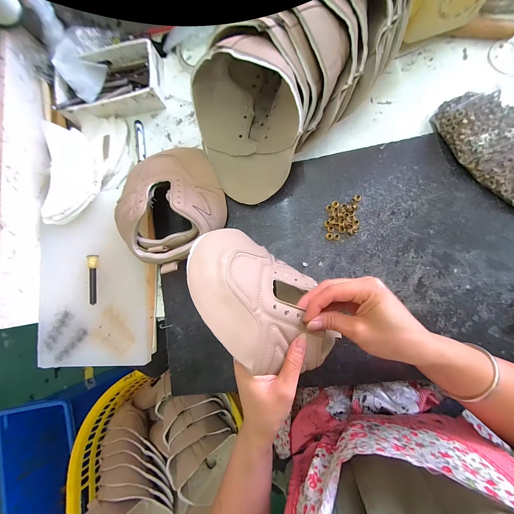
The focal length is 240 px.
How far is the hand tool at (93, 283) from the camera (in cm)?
40.7
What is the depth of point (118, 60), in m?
0.410
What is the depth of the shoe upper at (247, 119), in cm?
32.9
